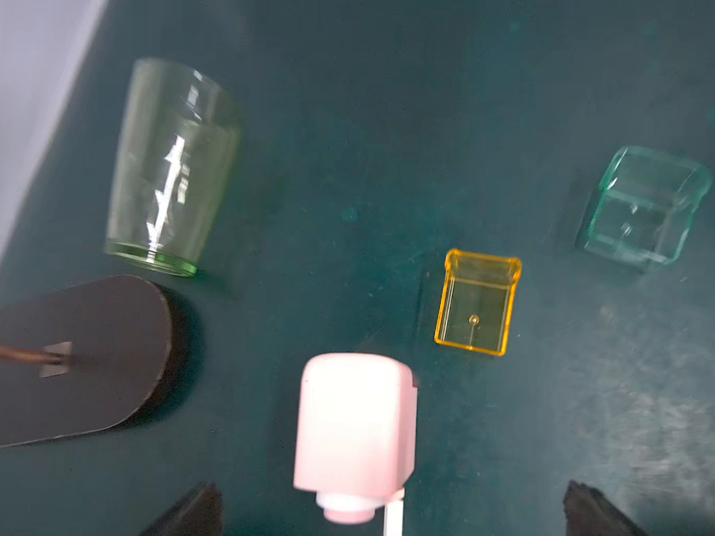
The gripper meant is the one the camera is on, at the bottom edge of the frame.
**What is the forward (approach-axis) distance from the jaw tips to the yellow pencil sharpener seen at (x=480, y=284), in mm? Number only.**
174

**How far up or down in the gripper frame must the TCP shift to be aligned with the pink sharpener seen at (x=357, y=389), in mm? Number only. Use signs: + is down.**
28

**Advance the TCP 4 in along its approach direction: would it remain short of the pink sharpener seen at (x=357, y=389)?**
no

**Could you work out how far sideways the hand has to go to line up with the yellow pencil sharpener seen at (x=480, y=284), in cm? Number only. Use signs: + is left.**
-6.1

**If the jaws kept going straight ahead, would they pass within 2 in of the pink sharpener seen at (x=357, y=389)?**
yes

